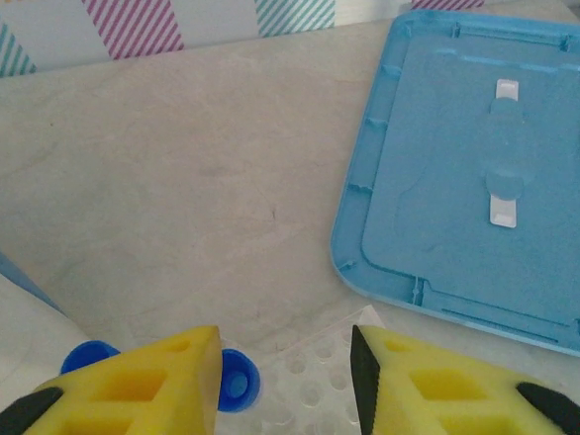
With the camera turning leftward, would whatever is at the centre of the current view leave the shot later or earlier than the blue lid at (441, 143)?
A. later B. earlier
A.
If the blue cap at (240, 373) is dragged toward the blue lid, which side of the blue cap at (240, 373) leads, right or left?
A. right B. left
A.
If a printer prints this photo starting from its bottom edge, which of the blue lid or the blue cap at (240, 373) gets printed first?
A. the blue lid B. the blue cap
B.
